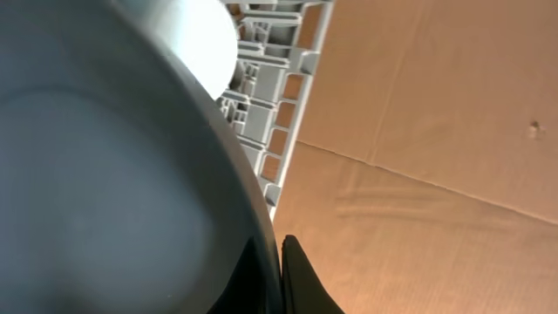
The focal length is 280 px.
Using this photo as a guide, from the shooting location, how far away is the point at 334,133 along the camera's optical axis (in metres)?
0.52

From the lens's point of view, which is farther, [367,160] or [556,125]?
[367,160]

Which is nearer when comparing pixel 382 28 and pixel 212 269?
pixel 212 269

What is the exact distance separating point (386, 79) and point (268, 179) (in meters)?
0.26

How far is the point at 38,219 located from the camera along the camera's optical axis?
131 mm

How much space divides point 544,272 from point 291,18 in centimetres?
45.9

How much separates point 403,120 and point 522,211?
199 millimetres

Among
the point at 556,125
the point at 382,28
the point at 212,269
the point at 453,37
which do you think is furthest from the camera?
the point at 382,28

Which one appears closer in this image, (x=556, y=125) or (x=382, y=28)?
(x=556, y=125)

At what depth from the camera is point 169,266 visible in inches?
4.81

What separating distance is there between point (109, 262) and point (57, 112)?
0.228 feet

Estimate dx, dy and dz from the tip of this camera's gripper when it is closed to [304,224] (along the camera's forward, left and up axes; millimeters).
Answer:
(451, -55, -98)

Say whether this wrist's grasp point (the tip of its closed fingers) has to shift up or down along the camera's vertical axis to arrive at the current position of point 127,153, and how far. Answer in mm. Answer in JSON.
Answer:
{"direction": "up", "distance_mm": 36}

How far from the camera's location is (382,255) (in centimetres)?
46.6

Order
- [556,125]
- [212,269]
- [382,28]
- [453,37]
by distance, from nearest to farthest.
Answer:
[212,269]
[556,125]
[453,37]
[382,28]

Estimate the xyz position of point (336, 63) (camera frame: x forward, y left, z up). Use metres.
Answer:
(0.525, -0.113, 0.172)

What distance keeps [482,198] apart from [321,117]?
0.929ft

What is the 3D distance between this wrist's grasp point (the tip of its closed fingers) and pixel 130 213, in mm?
70

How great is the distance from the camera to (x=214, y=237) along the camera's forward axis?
0.11 m

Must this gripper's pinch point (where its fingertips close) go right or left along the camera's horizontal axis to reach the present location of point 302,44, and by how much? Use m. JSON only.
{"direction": "right", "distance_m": 0.036}

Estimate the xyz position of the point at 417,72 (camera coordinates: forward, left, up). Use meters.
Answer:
(0.450, -0.225, 0.133)

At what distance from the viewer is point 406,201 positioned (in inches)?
17.73

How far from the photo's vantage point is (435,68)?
0.44 m

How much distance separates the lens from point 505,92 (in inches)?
15.27

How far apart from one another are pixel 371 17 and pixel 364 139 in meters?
0.21

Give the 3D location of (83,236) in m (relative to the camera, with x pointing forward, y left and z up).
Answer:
(0.129, 0.089, -0.037)

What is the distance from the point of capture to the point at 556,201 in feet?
1.17
